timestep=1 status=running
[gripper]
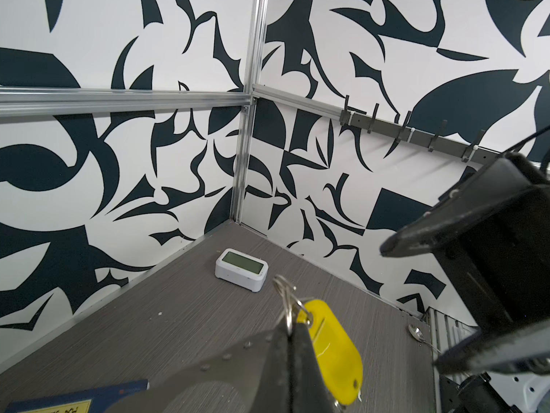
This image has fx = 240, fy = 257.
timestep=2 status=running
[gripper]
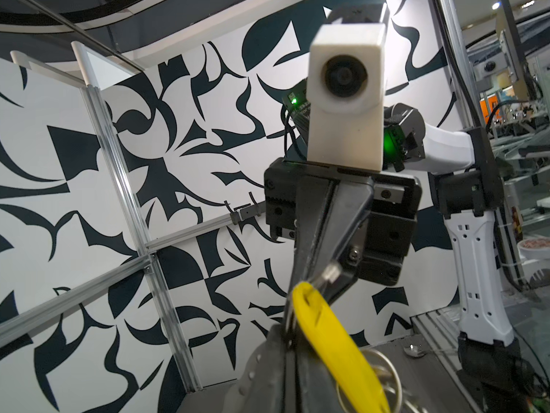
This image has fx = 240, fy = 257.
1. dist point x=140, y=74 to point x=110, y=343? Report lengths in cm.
71.1
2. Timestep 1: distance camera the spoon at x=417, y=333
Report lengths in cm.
63.7
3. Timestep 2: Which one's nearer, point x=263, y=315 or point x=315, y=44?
point x=315, y=44
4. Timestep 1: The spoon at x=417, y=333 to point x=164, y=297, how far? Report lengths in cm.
65.9
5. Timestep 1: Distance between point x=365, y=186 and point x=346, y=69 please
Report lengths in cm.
30.8
